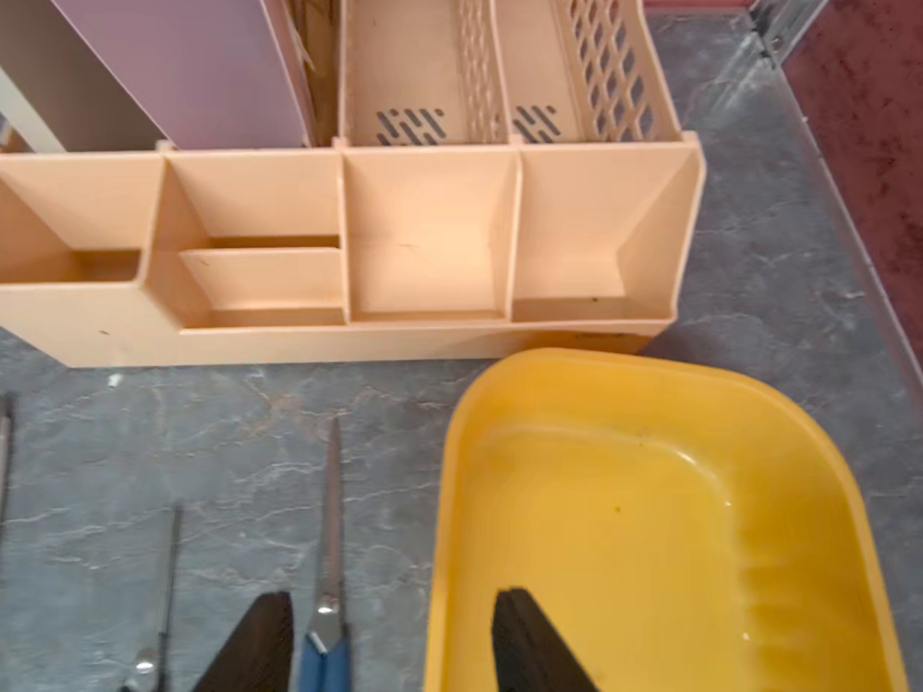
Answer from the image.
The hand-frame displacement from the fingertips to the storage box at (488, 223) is 5.0 cm right, 2.2 cm up and 19.2 cm forward.
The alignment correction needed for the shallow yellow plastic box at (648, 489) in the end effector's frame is 13.6 cm right and 9.7 cm down.
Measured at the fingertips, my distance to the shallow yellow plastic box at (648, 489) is 22.0 cm.
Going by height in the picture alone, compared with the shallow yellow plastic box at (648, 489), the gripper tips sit lower.
